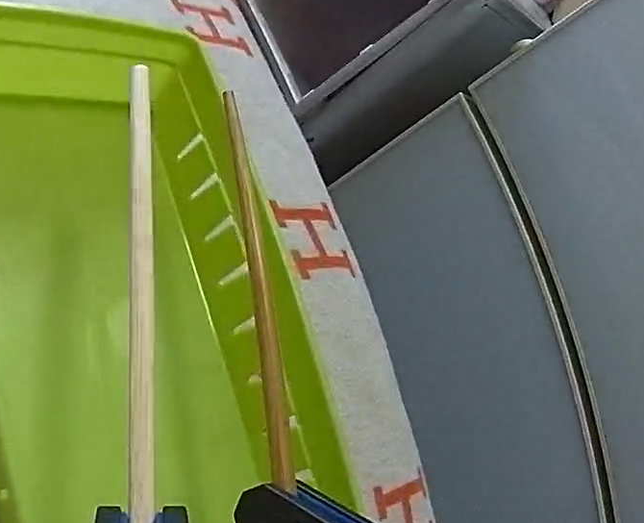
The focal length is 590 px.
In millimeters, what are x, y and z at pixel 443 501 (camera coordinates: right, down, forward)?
(151, 262, 631)

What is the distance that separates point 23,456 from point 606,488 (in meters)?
0.55

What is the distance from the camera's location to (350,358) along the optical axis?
292 mm

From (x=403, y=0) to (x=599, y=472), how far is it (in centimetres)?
55.5

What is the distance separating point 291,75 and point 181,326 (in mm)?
623

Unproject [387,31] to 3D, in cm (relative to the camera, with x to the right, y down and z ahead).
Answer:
(9.4, -28.0, 68.8)

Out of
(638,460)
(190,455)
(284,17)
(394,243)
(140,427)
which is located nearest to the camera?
(140,427)

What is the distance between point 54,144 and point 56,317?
7.8 centimetres

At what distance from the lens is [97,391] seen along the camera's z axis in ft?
0.62

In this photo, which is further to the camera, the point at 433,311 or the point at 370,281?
the point at 370,281

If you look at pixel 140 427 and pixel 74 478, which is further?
pixel 74 478

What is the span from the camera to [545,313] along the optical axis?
0.58 meters

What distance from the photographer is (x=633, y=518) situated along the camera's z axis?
1.631ft

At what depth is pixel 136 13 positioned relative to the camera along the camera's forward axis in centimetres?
30.1

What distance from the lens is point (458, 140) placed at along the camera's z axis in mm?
649

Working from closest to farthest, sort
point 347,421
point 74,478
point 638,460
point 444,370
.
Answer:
point 74,478
point 347,421
point 638,460
point 444,370

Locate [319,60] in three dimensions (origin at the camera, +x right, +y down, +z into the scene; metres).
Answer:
(0.009, -0.265, 0.756)

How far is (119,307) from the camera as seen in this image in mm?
211

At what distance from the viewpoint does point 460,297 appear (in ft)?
2.10

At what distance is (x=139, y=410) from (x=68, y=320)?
8.3 centimetres

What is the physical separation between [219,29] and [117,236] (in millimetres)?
184

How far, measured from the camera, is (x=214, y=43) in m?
0.34

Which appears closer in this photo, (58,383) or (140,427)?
(140,427)
